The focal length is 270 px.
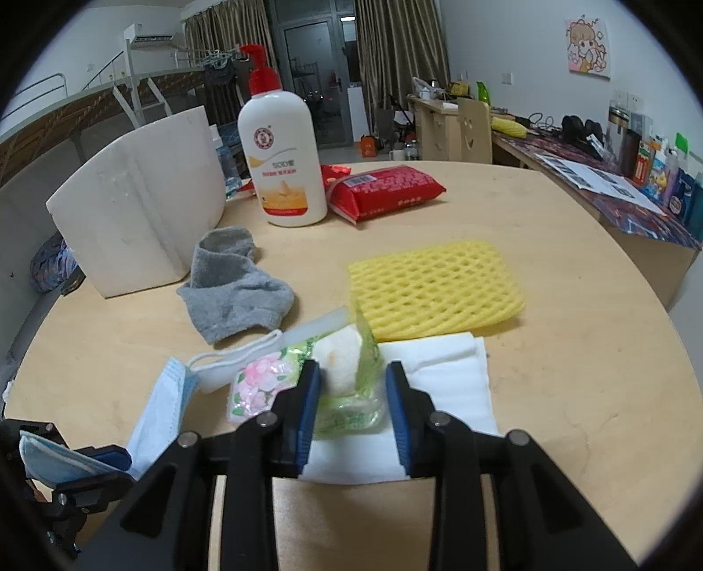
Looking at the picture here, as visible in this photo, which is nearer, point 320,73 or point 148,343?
point 148,343

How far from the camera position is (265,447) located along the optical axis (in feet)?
0.214

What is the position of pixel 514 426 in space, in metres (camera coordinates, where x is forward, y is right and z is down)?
(0.112, 0.086, 0.067)

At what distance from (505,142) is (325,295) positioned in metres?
0.704

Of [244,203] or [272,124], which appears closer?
[272,124]

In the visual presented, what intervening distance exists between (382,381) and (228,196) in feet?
1.308

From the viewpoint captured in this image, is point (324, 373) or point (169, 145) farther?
point (169, 145)

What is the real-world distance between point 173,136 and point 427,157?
2363 mm

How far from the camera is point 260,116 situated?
191 millimetres

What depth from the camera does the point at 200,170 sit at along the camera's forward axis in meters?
0.257

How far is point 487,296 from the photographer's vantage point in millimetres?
147

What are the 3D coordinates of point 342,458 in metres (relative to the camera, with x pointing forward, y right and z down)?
(0.112, -0.004, 0.075)

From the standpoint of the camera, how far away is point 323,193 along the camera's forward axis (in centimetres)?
25.7

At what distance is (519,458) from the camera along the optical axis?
5.5 centimetres

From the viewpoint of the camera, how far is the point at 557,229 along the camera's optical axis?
0.764 feet

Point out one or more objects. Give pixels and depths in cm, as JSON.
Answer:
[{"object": "white foam sheet", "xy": [440, 374], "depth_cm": 13.0}, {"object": "tall lotion pump bottle", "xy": [281, 167], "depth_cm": 22.6}, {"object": "round wooden table", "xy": [571, 352], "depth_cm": 13.4}, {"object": "grey sock", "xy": [237, 294], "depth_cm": 18.4}, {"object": "red wipes pack", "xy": [387, 189], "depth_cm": 25.4}, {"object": "white foam block", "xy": [132, 198], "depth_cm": 16.2}]

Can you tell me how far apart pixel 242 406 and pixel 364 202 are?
21.0 cm

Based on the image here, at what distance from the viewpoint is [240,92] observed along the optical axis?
223.5cm
